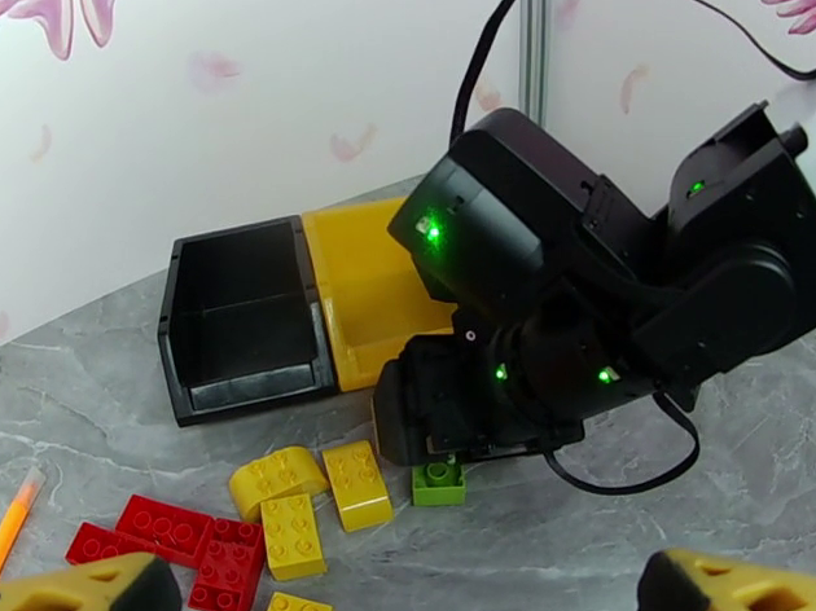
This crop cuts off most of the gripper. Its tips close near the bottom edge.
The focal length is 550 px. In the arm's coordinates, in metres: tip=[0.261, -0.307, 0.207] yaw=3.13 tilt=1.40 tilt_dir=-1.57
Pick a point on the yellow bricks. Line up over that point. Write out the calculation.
Yellow bricks: pixel (303, 508)
Where the gripper would land: below the picture
Gap right in the picture ≈ -0.070 m
Gap up in the picture ≈ 0.136 m
Picture right, in the arm's axes = (cos(yaw), sin(yaw)) = (cos(3.13), sin(3.13)) = (-1.000, 0.012)
Picture up, in the arm's axes = (-sin(yaw), cos(yaw)) = (-0.012, -1.000)
Move = gap right * picture right + gap up * picture up = -0.070 * (-1.000, 0.012) + 0.136 * (-0.012, -1.000) = (0.068, -0.137) m
Target = tip + move = (0.261, -0.307) + (0.068, -0.137) = (0.329, -0.444) m
Distance to move = sqrt(0.068^2 + (-0.137)^2) = 0.153 m
Lined up to begin with (within 0.02 m)? 0.153 >= 0.02, so no
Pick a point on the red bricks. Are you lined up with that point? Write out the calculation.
Red bricks: pixel (175, 537)
Where the gripper would land: below the picture
Gap right in the picture ≈ -0.147 m
Gap up in the picture ≈ 0.106 m
Picture right, in the arm's axes = (cos(yaw), sin(yaw)) = (cos(3.13), sin(3.13)) = (-1.000, 0.012)
Picture up, in the arm's axes = (-sin(yaw), cos(yaw)) = (-0.012, -1.000)
Move = gap right * picture right + gap up * picture up = -0.147 * (-1.000, 0.012) + 0.106 * (-0.012, -1.000) = (0.146, -0.108) m
Target = tip + move = (0.261, -0.307) + (0.146, -0.108) = (0.407, -0.415) m
Distance to move = sqrt(0.146^2 + (-0.108)^2) = 0.182 m
Lined up (within 0.02 m)? 0.182 >= 0.02, so no
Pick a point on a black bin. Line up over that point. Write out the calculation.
Black bin: pixel (237, 317)
Where the gripper would land: below the picture
Gap right in the picture ≈ -0.166 m
Gap up in the picture ≈ 0.349 m
Picture right, in the arm's axes = (cos(yaw), sin(yaw)) = (cos(3.13), sin(3.13)) = (-1.000, 0.012)
Picture up, in the arm's axes = (-sin(yaw), cos(yaw)) = (-0.012, -1.000)
Move = gap right * picture right + gap up * picture up = -0.166 * (-1.000, 0.012) + 0.349 * (-0.012, -1.000) = (0.162, -0.351) m
Target = tip + move = (0.261, -0.307) + (0.162, -0.351) = (0.423, -0.658) m
Distance to move = sqrt(0.162^2 + (-0.351)^2) = 0.387 m
Lined up to begin with (within 0.02 m)? 0.387 >= 0.02, so no
